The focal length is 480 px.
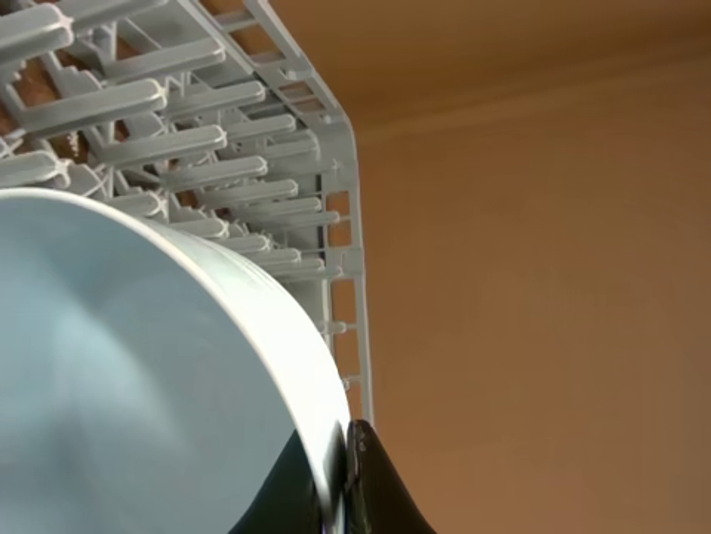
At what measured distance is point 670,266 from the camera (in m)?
0.619

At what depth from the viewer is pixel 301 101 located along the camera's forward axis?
45.2 cm

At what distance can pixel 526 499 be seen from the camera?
0.637 meters

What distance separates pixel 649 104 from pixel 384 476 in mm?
726

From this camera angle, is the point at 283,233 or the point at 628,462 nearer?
the point at 283,233

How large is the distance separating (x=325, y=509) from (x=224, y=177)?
31.2 centimetres

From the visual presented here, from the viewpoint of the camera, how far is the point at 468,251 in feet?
2.251

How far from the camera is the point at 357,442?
0.080m

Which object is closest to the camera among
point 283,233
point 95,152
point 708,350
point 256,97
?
point 95,152

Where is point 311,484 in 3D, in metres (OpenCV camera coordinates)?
(-0.006, 0.031, 0.068)

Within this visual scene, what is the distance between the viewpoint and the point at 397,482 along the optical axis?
0.067 m

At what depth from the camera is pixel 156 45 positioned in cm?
32.5

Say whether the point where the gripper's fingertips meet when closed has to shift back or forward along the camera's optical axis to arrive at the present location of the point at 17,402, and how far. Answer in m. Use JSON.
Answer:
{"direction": "forward", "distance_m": 0.035}

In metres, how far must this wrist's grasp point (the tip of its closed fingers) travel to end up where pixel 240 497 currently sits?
0.055

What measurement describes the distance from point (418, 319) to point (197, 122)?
0.430 m

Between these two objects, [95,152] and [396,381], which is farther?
[396,381]

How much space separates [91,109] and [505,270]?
0.567m

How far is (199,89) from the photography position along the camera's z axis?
35.1cm

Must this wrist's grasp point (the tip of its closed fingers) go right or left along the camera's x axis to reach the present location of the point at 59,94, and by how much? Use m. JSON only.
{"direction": "left", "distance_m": 0.159}

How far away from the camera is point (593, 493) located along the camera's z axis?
0.618 meters

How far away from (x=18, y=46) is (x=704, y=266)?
71.2 centimetres

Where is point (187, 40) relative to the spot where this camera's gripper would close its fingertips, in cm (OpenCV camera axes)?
(-11.3, -19.3, 23.5)

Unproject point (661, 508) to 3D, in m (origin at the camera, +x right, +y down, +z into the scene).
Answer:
(0.371, 0.293, 0.597)

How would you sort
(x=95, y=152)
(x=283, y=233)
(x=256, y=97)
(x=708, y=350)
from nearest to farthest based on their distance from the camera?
(x=95, y=152), (x=256, y=97), (x=283, y=233), (x=708, y=350)

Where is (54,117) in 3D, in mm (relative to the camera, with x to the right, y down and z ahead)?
(-146, -72, 224)

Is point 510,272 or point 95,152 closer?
point 95,152

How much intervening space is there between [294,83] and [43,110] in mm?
234
